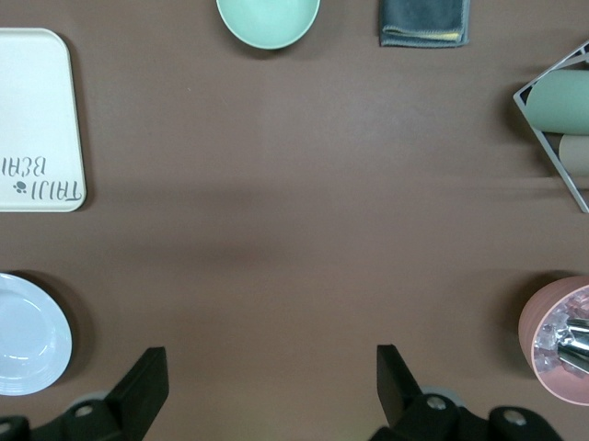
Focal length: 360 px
What depth would a depth sensor at the camera report for the point at (540, 367)?
543mm

Camera distance of the point at (404, 272)?
579mm

Estimate the distance that separates the point at (404, 272) and the point at (550, 339).
236mm

